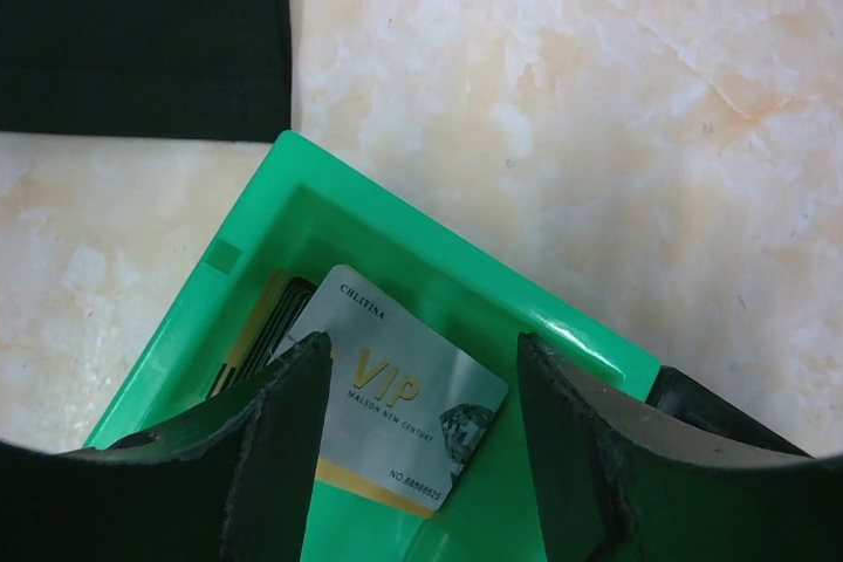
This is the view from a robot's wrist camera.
[INFO] the green plastic bin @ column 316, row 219 L/R of the fingertips: left
[INFO] tool tip to the green plastic bin along axis: 24 mm
